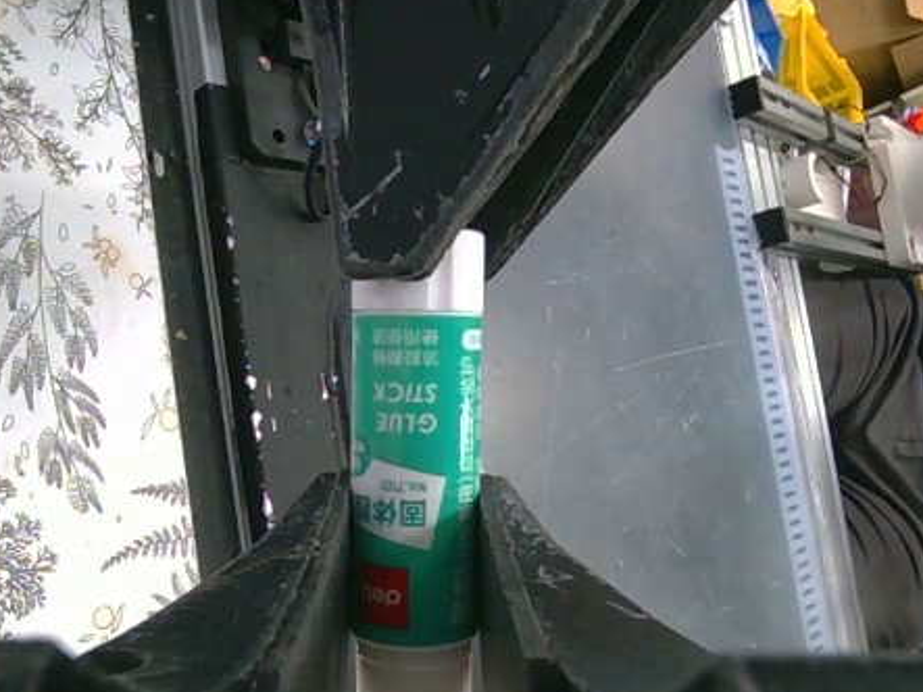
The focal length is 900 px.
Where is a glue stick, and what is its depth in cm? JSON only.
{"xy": [413, 319], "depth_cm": 12.4}
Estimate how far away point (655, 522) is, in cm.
54.8
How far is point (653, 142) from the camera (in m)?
0.63
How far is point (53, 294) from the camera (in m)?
0.31
